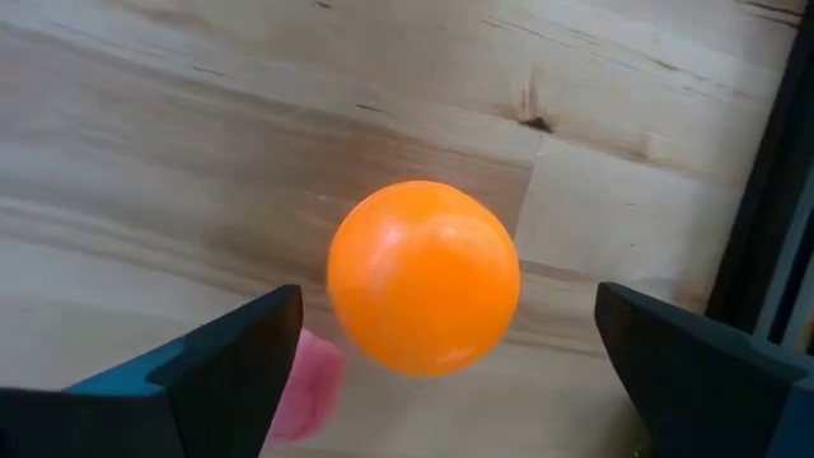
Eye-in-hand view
Question: Estimate the straight-line distance from the gripper tips to the orange ball. Report lengths in mm. Use a full sentence.
Answer: The distance separating the orange ball from the fingertips is 19 millimetres.

